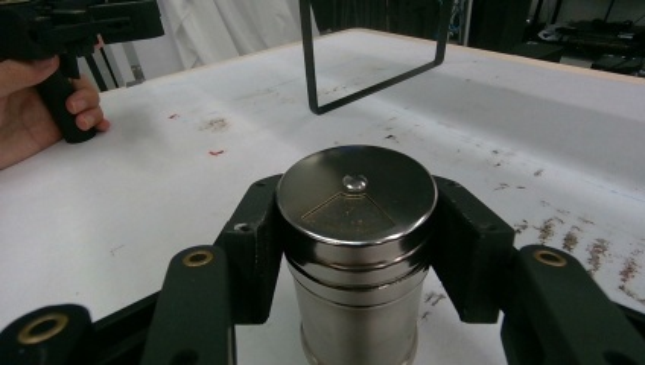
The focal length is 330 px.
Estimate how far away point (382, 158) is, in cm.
9.6
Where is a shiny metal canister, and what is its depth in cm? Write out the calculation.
Pixel: (356, 193)
Edge pixels: (286, 255), (426, 255)
Size in the image = 426 - 286 = 140 px
True size ≈ 3.4 cm
Distance = focal length · true size / size in the image = 330 · 3.4 / 140 = 8.0 cm
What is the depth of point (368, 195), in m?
0.082
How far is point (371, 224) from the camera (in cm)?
7.4
